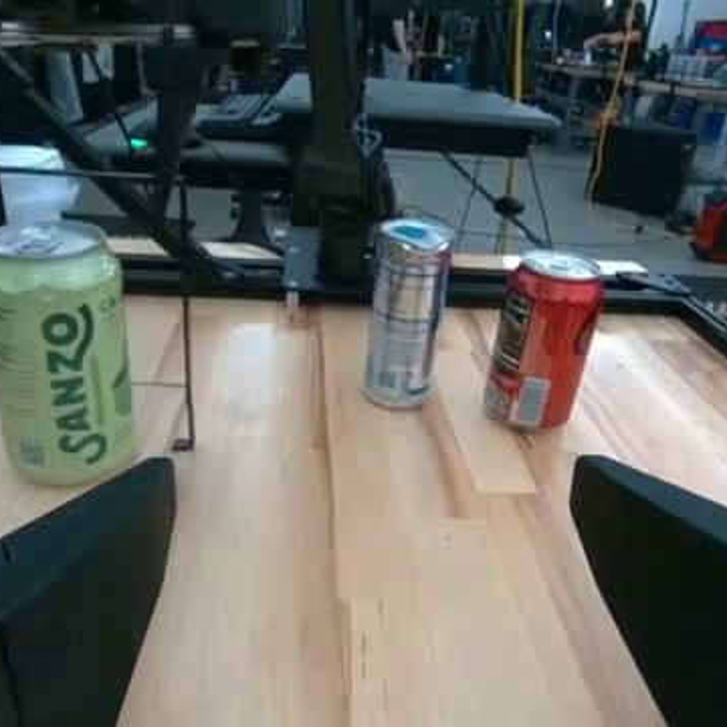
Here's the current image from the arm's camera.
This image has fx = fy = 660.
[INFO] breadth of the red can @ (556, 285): 2.5 inches
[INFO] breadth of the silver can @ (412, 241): 2.0 inches
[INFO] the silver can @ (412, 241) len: 5.4 inches
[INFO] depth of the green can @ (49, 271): 11.1 inches
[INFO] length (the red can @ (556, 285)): 5.0 inches
